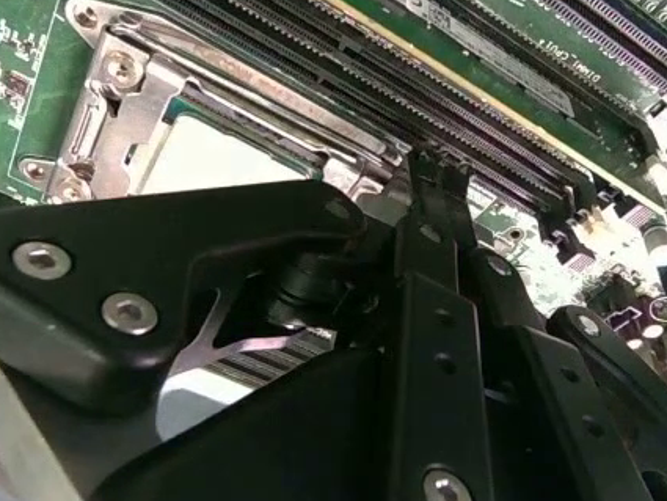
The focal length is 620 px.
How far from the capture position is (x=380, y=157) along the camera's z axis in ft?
0.536

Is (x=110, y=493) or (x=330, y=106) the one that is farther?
(x=330, y=106)

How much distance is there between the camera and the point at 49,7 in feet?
0.484

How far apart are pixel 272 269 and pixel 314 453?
0.041 meters

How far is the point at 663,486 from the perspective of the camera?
0.092 meters

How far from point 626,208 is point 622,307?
4.8 centimetres

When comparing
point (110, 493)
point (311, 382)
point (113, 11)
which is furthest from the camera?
point (113, 11)

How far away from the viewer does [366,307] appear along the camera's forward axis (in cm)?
11.1

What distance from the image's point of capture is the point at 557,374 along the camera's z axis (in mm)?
90

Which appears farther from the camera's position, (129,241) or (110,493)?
(129,241)

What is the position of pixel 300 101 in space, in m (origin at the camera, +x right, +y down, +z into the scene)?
(-0.008, -0.037, 0.155)

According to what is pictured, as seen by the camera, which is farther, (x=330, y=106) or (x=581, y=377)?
(x=330, y=106)

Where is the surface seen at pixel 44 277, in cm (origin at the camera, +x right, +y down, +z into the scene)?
(-3.3, 0.3, 7.5)

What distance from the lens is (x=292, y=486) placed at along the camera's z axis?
68 mm

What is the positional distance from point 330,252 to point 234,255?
0.069 feet

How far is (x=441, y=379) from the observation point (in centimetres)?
8.1

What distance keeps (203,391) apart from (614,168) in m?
0.178

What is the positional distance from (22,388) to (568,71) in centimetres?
12.7

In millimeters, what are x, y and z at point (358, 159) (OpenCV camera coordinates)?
(7, -24, 163)

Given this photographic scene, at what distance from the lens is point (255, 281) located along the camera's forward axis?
0.362ft

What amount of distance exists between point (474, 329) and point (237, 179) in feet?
0.301

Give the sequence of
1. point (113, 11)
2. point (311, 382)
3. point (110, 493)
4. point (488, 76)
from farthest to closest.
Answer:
point (113, 11) > point (488, 76) > point (311, 382) > point (110, 493)

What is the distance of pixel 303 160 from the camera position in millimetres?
164
